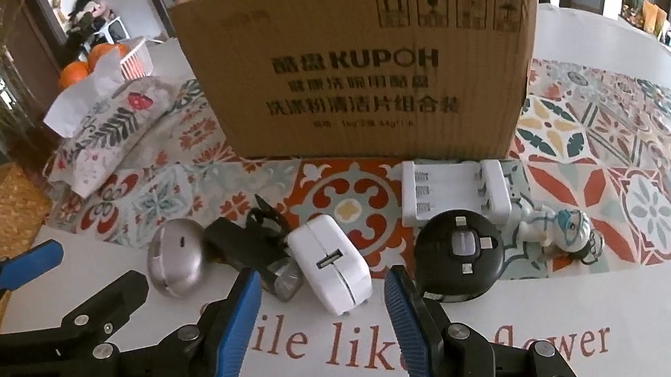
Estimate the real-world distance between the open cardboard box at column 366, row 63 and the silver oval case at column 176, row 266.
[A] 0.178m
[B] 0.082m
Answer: [A] 0.178m
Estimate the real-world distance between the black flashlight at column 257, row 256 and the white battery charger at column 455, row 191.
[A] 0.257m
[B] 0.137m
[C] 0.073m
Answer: [B] 0.137m
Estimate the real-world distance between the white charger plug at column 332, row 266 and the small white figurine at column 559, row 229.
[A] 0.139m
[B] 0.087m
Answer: [A] 0.139m
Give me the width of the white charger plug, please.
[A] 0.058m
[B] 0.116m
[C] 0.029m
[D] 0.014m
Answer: [C] 0.029m
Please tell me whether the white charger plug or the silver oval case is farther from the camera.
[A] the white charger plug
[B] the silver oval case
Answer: [B] the silver oval case
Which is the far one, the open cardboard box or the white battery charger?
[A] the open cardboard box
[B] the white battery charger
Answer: [B] the white battery charger
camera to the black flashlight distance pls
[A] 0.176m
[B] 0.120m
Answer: [A] 0.176m
